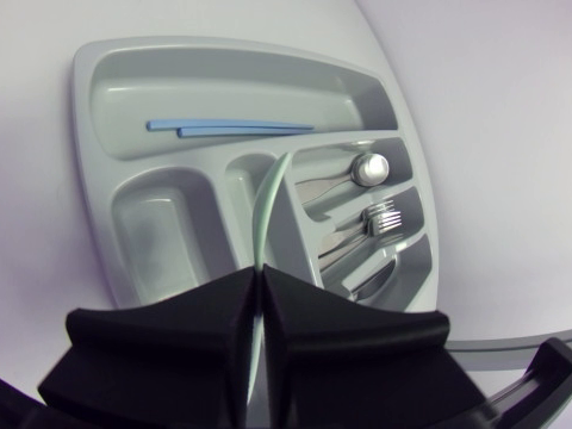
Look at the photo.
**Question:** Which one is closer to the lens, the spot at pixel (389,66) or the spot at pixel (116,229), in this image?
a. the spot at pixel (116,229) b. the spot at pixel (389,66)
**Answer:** a

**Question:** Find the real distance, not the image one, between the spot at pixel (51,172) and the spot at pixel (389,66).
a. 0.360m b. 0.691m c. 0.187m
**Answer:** b

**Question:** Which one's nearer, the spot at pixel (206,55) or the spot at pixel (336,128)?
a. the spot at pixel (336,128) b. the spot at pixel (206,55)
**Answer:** b

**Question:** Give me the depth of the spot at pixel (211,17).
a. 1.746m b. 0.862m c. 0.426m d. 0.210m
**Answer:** d

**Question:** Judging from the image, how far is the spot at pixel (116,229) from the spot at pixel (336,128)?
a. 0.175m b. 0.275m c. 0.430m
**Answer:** b

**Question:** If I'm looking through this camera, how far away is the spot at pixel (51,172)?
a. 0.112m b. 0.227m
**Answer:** a

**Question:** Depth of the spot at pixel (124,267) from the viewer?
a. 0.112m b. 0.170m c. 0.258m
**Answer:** a

